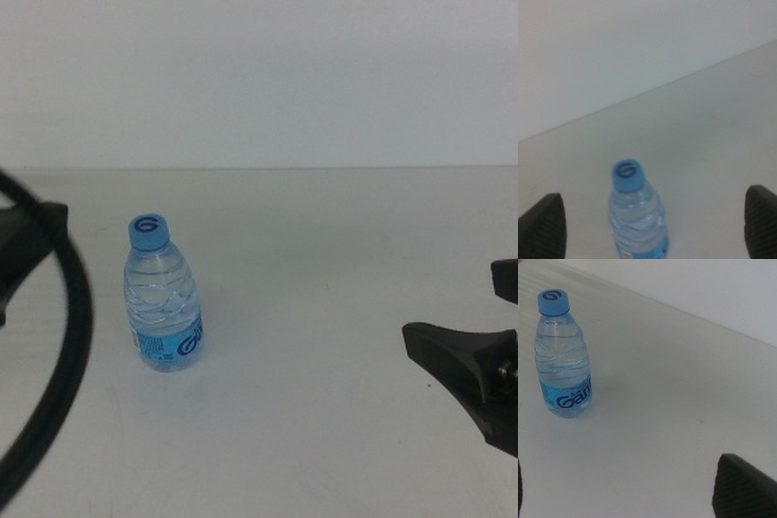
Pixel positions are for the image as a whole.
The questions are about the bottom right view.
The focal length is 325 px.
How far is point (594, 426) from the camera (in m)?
0.417
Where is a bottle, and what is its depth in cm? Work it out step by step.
Pixel: (563, 360)
Edge pixels: (535, 357), (586, 348)
Apparent span = √((586 - 535)² + (357 - 348)²) = 52 px
True span ≈ 6.0 cm
Distance from the camera = focal length × true span / apparent span = 325 × 6.0 / 52 = 37.5 cm
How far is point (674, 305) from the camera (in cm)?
61.4
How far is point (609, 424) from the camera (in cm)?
41.8
